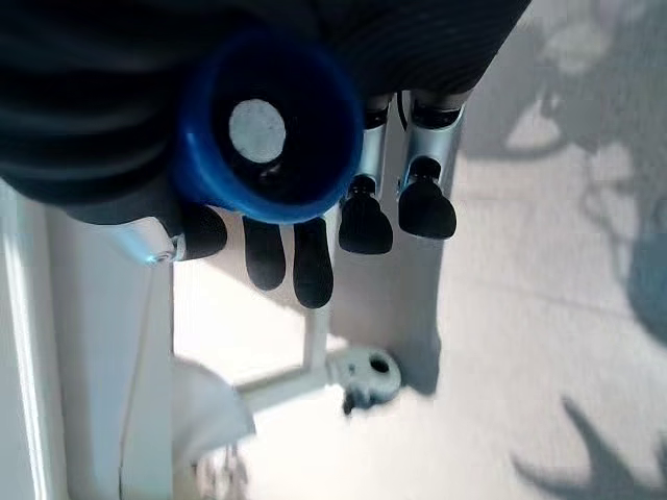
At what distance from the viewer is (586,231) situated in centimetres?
41.9

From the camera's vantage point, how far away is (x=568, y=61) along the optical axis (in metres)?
0.424

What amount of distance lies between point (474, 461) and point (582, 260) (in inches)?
13.54

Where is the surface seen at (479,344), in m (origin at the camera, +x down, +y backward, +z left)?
(0.122, -0.513, -0.250)

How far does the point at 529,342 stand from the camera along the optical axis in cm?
46.5

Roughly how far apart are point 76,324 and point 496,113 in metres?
0.575

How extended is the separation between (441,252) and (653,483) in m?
0.381

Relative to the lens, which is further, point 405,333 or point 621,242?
point 405,333

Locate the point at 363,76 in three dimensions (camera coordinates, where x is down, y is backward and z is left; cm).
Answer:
(-4.6, -8.0, -1.1)

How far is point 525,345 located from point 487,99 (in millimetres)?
365

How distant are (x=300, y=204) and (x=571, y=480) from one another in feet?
1.884

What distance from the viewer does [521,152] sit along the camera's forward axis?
467 millimetres

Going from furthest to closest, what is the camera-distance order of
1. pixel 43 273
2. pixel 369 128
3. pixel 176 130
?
pixel 43 273 > pixel 369 128 > pixel 176 130

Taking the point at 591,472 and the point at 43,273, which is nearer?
the point at 43,273

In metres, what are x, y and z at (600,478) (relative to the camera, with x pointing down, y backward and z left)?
(0.267, -0.408, -0.353)

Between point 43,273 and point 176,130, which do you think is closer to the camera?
point 176,130

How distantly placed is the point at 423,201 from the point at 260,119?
0.074 metres

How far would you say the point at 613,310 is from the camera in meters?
0.402

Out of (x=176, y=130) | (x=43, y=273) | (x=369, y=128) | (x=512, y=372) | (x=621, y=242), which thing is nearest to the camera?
(x=176, y=130)

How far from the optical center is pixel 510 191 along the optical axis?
1.574 ft

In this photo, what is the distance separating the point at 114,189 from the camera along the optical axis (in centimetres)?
6.3

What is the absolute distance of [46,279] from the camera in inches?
9.33

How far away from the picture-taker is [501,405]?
0.492 meters
